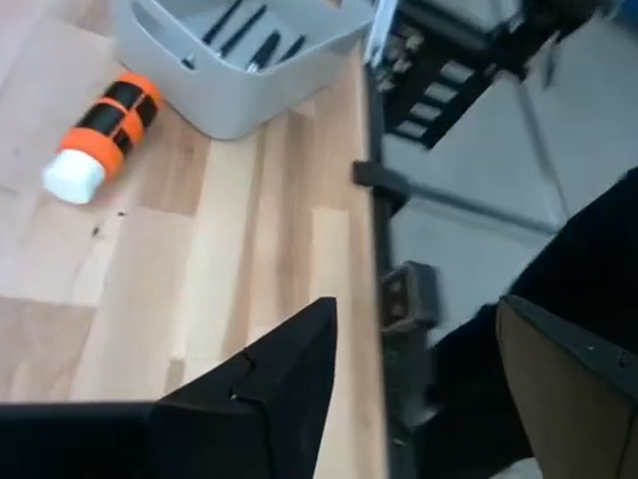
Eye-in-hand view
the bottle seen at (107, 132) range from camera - 0.276 m
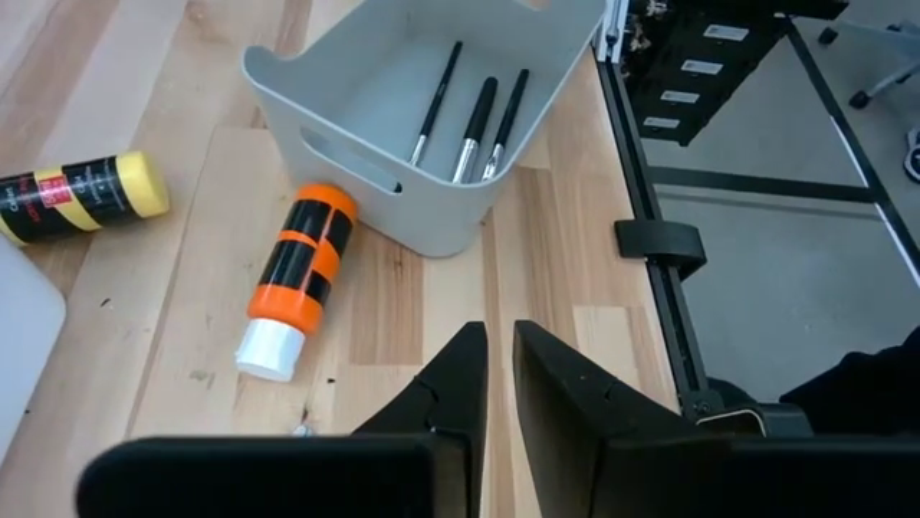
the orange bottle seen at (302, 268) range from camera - 0.223 m
